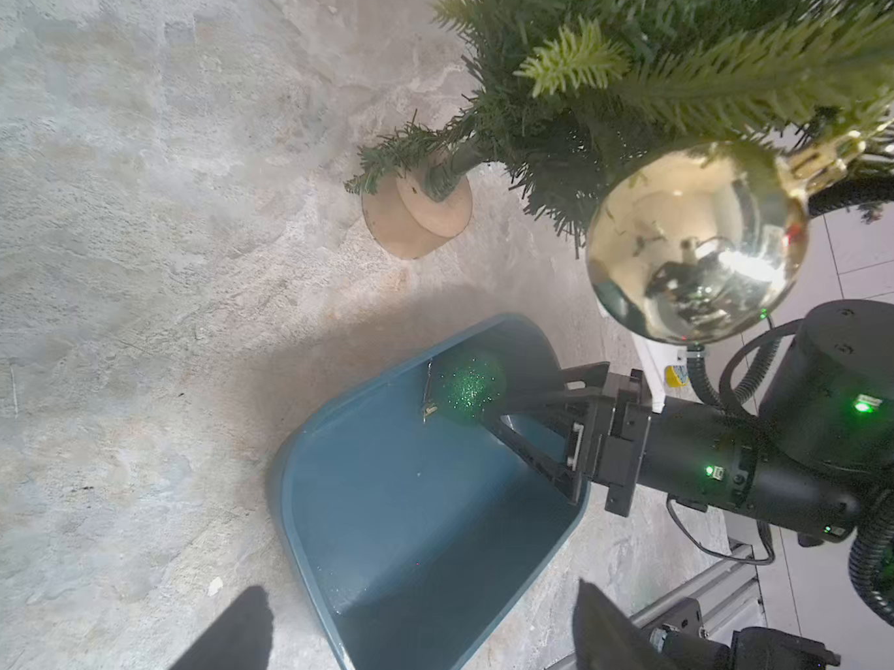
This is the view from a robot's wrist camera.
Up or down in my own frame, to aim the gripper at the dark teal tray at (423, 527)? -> Down
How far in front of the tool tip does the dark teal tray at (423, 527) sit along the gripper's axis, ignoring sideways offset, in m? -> Approx. 0.172 metres
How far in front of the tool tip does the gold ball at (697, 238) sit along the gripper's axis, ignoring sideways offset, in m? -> Approx. 0.054 metres
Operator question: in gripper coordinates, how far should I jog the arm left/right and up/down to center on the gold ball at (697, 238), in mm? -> Right by 73 millimetres, up by 60 millimetres
